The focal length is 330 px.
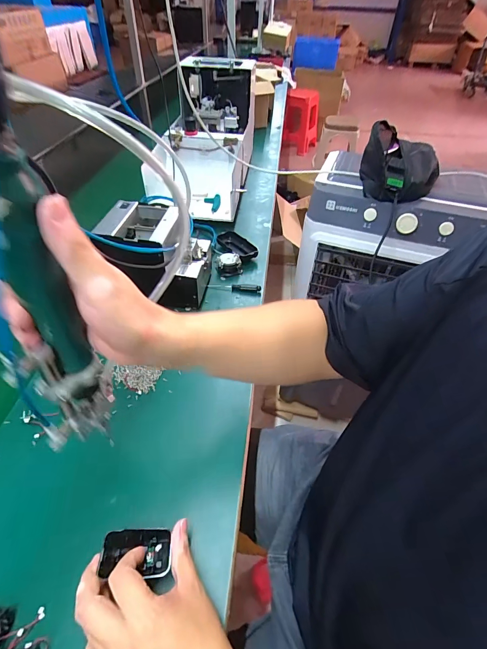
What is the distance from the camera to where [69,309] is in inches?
10.51

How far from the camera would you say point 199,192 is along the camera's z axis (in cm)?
97.2

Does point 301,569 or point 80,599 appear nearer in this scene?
point 80,599

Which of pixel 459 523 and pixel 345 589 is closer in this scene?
pixel 459 523

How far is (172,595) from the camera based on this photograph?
30.1 centimetres

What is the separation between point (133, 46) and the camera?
50.19 inches

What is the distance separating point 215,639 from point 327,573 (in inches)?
5.49

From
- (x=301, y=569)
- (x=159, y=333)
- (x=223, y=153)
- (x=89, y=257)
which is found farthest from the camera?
(x=223, y=153)

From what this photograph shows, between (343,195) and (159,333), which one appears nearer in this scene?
(159,333)

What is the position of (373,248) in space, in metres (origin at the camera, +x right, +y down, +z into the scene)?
(0.277, -0.163, 0.709)

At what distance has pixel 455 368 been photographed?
25.3 centimetres

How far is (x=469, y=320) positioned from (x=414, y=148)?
0.638 m

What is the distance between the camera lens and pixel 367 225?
69.4cm

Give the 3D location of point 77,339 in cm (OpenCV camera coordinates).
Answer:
(-14.4, 1.2, 28.6)

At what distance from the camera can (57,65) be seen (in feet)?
5.507

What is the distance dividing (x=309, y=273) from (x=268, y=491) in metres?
0.498

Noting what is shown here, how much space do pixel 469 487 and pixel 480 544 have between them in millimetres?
32

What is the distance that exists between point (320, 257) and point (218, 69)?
1.927ft

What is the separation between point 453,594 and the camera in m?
0.214

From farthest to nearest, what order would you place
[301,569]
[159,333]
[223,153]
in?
[223,153] → [301,569] → [159,333]

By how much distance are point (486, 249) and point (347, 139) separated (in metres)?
2.639

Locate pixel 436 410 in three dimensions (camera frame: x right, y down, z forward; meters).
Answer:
(0.151, 0.067, 0.258)

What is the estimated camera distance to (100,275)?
8.80 inches
